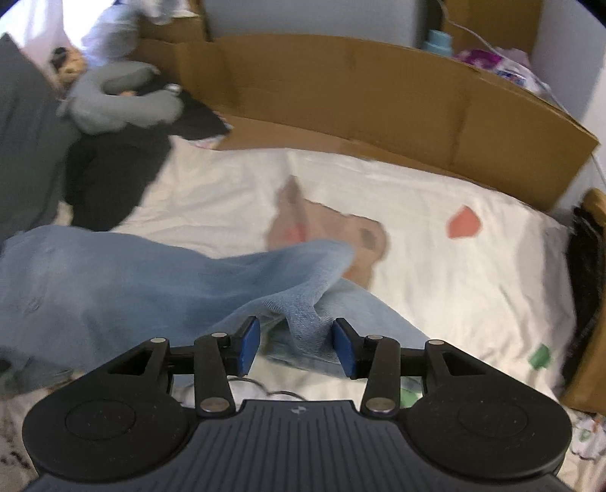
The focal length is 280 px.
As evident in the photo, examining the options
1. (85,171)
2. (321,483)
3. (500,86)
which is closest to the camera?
(321,483)

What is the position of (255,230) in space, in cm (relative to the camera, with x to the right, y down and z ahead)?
(-6.0, -4.9, 40.9)

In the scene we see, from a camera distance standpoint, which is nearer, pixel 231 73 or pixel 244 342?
pixel 244 342

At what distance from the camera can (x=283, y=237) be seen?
0.40 metres

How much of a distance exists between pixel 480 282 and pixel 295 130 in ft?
1.54

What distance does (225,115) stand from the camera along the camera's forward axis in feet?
2.06

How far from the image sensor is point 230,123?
0.61 meters

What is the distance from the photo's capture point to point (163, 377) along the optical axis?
2.77 inches

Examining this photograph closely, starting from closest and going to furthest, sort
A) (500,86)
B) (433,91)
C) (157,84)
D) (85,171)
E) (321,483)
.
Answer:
(321,483), (500,86), (433,91), (85,171), (157,84)

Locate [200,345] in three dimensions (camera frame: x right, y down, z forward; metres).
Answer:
(-0.031, 0.026, 0.086)

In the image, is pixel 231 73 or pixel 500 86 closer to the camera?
pixel 500 86

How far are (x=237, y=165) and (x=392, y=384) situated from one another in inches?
19.19

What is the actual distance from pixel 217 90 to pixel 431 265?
0.61 meters

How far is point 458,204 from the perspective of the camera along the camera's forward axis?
15.90 inches

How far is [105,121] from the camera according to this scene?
1.366 feet

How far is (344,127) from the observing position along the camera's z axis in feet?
1.70

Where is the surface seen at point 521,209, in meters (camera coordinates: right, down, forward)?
(0.394, -0.096, 0.376)

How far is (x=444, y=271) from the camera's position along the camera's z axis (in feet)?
1.15

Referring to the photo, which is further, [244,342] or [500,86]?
[500,86]

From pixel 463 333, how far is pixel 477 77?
37.7cm

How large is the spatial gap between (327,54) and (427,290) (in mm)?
426

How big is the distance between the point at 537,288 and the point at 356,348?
410mm

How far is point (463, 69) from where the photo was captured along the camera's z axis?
299 millimetres
